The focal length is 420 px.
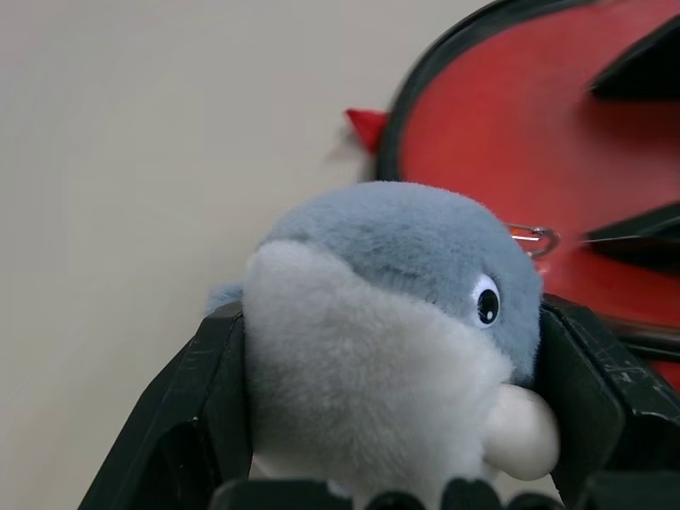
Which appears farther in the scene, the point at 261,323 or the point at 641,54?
the point at 641,54

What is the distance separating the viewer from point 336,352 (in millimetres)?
71

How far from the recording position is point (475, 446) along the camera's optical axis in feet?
0.230

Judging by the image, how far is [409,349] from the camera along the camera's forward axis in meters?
0.070

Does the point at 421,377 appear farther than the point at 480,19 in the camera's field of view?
No

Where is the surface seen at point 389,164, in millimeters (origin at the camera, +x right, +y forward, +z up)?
(20, 168, 37)

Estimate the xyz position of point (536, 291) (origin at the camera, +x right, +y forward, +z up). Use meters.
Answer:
(0.042, 0.088, -0.008)

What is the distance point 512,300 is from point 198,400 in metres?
0.060

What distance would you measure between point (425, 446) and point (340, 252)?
3.6 centimetres

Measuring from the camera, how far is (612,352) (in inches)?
2.76

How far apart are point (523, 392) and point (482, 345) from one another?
0.013 meters

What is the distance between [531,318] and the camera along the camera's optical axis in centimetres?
8.4

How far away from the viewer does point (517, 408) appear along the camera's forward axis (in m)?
0.073

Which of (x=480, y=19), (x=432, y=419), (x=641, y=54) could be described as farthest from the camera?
(x=480, y=19)

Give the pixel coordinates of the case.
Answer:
(553, 160)

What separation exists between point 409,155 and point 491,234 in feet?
0.294

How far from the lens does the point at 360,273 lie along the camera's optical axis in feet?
0.247

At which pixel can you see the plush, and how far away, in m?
(393,318), 0.071 m

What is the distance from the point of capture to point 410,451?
68 millimetres
